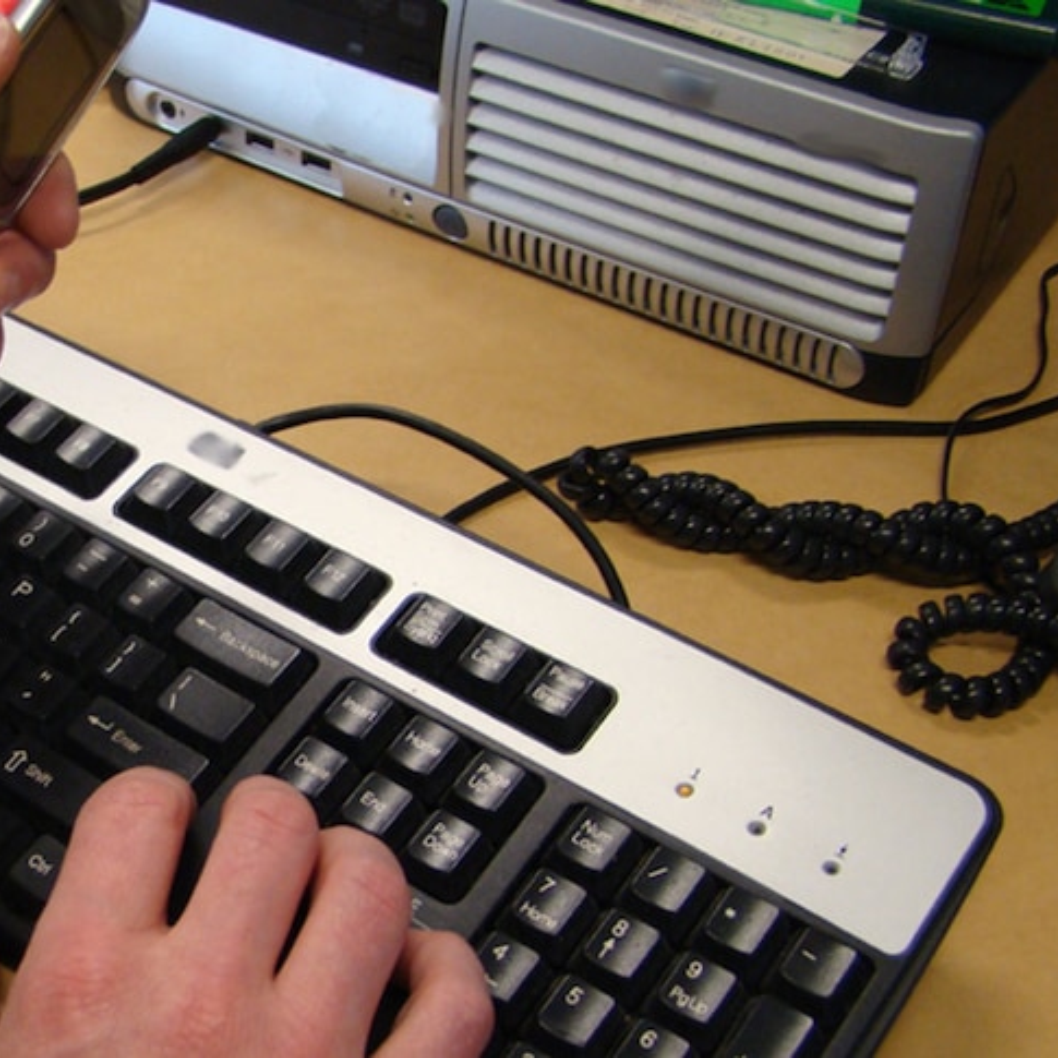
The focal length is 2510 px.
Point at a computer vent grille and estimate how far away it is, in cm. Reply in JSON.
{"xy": [686, 197], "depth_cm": 72.0}
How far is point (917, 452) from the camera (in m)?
0.707
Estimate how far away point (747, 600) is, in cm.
67.7
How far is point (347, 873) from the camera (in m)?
0.573
